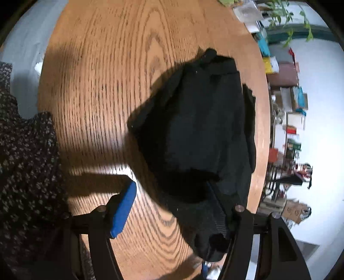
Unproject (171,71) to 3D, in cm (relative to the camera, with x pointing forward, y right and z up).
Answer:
(13.0, 0.1, 8.4)

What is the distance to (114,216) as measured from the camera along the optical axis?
68 mm

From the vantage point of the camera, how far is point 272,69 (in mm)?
1321

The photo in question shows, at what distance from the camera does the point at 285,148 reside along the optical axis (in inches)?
63.76

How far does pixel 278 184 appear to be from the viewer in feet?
5.34

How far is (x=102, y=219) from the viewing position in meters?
0.06

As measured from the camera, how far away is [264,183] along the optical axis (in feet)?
6.03

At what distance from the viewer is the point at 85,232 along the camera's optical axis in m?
0.06

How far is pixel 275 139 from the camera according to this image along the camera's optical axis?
175.2 centimetres

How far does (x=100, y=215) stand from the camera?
0.216 ft
